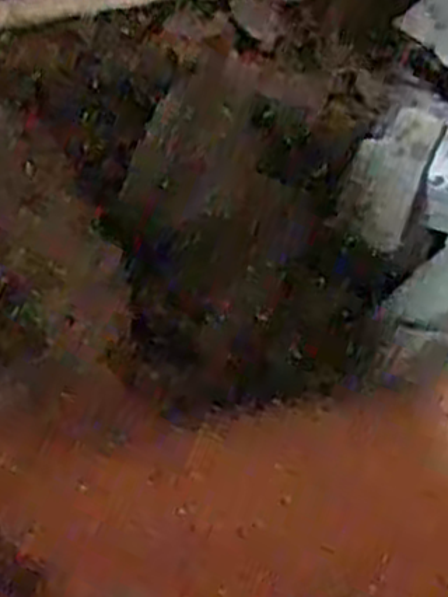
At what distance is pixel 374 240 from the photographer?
801 millimetres

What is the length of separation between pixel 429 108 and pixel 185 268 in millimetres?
254

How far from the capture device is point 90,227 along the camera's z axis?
2.505 feet

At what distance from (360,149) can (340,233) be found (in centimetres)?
6.9

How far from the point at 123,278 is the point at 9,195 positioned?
9.7 cm

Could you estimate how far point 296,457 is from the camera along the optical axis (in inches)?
28.45

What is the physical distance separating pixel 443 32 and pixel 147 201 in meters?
0.288

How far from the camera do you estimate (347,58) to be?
892mm

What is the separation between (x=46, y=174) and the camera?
77.2 cm

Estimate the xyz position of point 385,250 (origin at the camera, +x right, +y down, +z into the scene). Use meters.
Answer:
(0.117, -0.035, 0.798)

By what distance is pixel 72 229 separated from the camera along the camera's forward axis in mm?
765

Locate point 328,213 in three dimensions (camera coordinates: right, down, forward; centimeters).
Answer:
(7.6, -6.2, 80.1)

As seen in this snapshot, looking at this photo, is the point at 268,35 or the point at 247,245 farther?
the point at 268,35

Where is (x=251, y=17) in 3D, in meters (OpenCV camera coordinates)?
(0.023, -0.236, 0.918)

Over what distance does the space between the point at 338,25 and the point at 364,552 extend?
0.430 m

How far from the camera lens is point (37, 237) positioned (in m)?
0.768

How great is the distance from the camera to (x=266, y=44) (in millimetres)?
923

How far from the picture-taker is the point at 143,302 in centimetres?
78.2

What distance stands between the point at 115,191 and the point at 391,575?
31.6 centimetres
